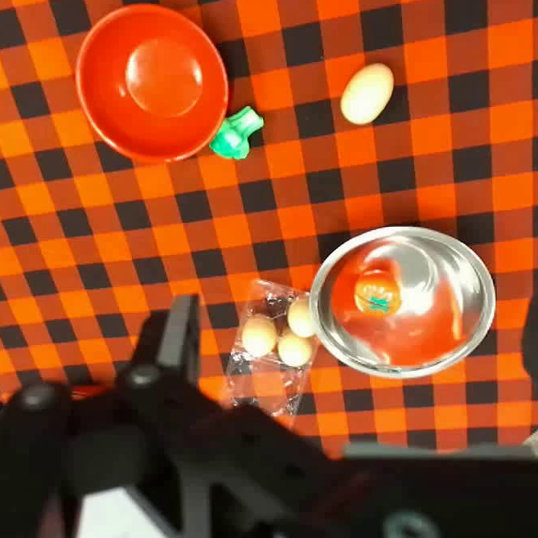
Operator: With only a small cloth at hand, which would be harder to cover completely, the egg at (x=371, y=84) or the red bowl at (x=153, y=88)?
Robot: the red bowl
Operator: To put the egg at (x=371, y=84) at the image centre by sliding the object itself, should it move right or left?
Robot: left
